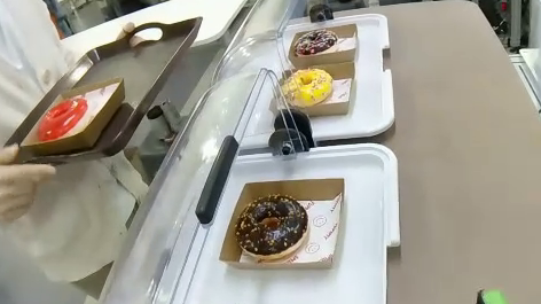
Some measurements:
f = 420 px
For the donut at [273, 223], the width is 9.1 cm.
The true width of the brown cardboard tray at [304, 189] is 14.6 cm.
